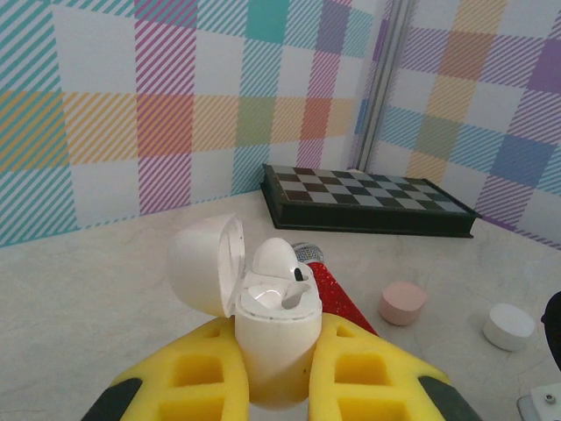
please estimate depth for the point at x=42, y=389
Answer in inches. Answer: ~9.7in
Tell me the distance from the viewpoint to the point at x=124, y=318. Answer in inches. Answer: ~12.5in
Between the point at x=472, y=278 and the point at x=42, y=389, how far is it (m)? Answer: ~0.499m
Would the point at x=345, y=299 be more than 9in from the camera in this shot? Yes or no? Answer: yes
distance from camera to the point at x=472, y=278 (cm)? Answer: ~47.4cm
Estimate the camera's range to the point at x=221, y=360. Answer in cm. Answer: ~6.7cm
